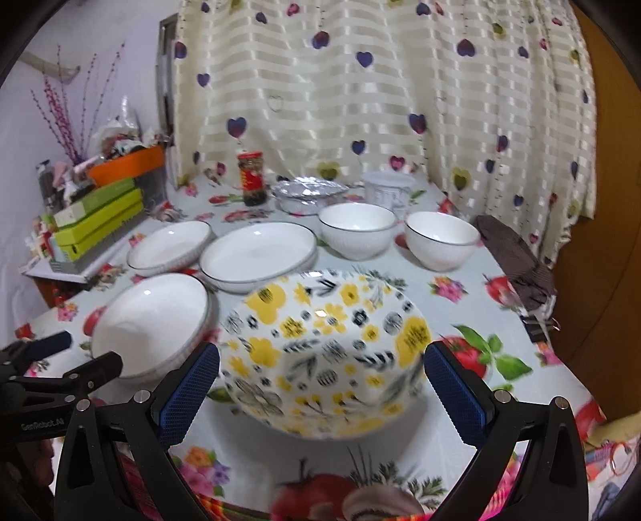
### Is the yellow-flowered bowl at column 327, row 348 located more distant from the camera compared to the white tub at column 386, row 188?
no

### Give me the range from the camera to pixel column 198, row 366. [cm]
Estimated at 8.5 cm.

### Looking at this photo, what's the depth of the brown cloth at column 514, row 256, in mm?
About 553 mm.

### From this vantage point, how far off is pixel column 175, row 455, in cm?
About 13.6 cm from the camera.

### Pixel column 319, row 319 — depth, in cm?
The depth is 25.9 cm.

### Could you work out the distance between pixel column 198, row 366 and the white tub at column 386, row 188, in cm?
Around 43.8 cm.

